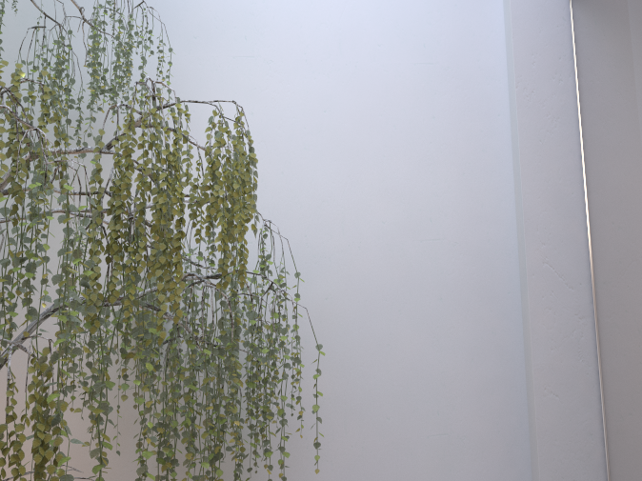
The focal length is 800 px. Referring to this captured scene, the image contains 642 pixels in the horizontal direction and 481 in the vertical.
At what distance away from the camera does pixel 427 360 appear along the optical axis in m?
3.51

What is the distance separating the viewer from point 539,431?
3182mm

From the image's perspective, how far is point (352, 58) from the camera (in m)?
3.99

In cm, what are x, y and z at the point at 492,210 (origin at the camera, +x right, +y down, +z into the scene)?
(75, -15, 370)

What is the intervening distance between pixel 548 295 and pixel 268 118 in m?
1.49

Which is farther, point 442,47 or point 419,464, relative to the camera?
point 442,47

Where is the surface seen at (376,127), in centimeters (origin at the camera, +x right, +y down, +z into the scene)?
(24, -52, 387)

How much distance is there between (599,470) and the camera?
10.2ft

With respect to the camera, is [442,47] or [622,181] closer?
[622,181]

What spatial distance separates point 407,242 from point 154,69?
4.35ft

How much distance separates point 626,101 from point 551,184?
72cm

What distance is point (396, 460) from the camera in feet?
11.1

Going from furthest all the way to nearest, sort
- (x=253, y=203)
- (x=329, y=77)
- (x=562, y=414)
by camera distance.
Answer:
(x=329, y=77)
(x=562, y=414)
(x=253, y=203)

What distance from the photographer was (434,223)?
371 centimetres

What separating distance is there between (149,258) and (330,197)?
1.21m

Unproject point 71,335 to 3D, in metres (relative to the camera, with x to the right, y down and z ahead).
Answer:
(-0.66, 0.28, 2.59)

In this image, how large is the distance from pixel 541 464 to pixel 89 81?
254cm

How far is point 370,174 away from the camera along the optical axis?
150 inches

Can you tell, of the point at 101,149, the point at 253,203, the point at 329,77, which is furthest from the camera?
the point at 329,77

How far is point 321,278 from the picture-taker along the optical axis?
3662 mm

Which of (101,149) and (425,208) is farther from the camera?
(425,208)

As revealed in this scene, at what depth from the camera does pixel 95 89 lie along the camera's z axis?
351 centimetres

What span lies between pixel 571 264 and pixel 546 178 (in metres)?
0.41
